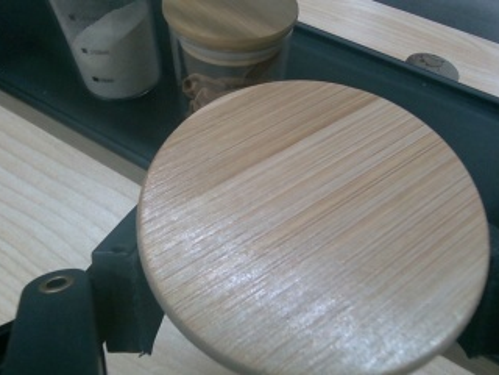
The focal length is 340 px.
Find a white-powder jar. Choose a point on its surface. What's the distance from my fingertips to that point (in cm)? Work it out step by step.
Where the fingertips would meet: at (289, 207), depth ≈ 11.2 cm
White-powder jar: at (108, 42), depth ≈ 19.5 cm
Ahead = object depth − fingertip depth = 19.5 − 11.2 = 8.3 cm
Right of the fingertips ≈ -9.8 cm
Down from the fingertips ≈ -9.0 cm
Distance = √(ahead² + right² + down²) = √(8.3² + (-9.8)² + (-9.0)²) = 15.7 cm
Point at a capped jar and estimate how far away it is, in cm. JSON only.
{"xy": [234, 36], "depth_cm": 14.9}
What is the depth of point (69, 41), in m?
0.20
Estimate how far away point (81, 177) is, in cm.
20.1
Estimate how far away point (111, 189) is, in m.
0.20
